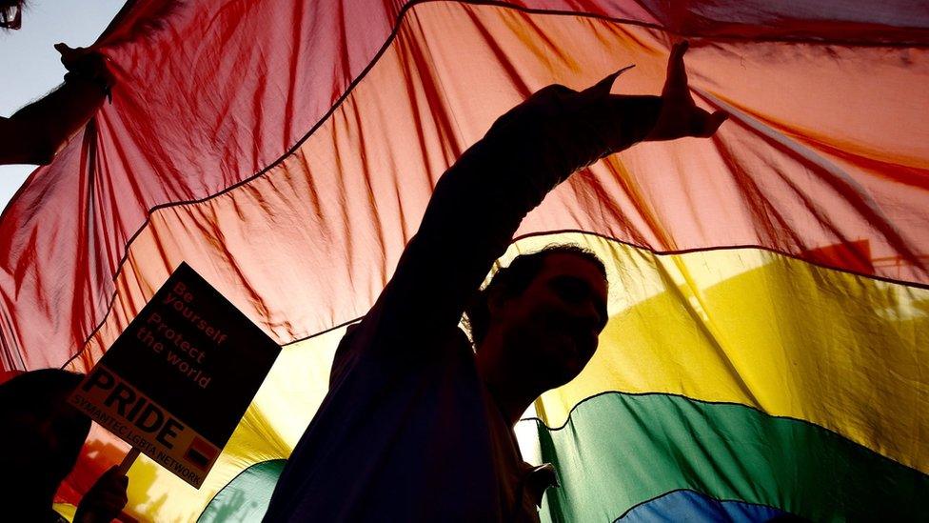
Query: I'd like to know the width of the protest sign @ (179, 375).
Result: roughly 0.5 meters
